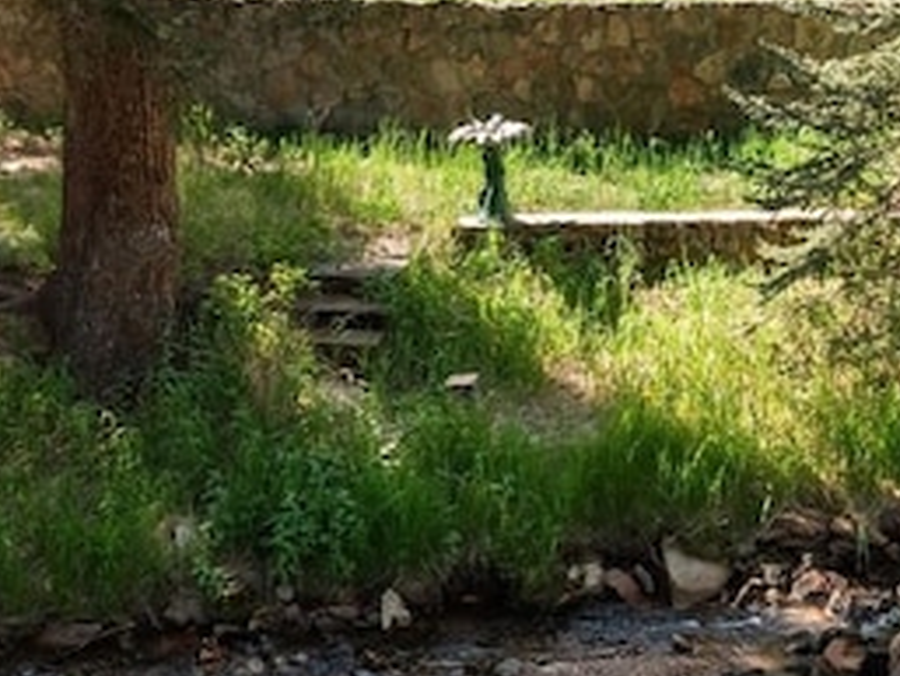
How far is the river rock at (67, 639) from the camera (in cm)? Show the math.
Endpoints: (35, 640), (105, 635)
Physical span ~ 32.7 cm
Span in pixels = sqrt((105 - 35)**2 + (640 - 635)**2) = 70 px
Focal length ~ 1760 px
Distance = focal length * physical span / span in pixels = 1760 * 32.7 / 70 = 822.2 cm
